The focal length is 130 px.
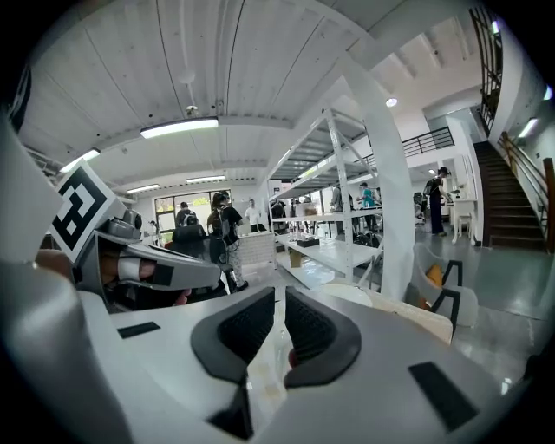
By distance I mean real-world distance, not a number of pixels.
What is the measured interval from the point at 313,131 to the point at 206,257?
1559mm

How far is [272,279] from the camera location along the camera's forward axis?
82.03 inches

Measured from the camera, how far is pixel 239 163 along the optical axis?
353.1cm

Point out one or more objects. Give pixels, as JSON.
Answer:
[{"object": "kettle", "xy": [349, 296]}]

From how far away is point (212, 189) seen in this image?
14.384 ft

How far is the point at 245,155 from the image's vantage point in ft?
10.71

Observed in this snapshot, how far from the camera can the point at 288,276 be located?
2.14 m

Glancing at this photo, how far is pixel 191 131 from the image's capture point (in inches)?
72.58

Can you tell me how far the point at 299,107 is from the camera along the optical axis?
1746 millimetres

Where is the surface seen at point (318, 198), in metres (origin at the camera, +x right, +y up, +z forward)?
(1.962, 1.221, 6.310)

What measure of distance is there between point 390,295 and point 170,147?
4.17m

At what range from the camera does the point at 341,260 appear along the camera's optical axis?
1.08 meters

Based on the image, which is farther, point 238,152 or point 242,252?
point 238,152

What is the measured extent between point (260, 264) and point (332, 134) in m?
2.67

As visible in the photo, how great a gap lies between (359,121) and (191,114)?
1.91 m

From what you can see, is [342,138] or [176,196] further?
[176,196]

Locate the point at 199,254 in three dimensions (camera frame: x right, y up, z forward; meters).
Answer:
(-0.768, -0.309, 1.137)

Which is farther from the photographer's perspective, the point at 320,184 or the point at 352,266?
the point at 320,184
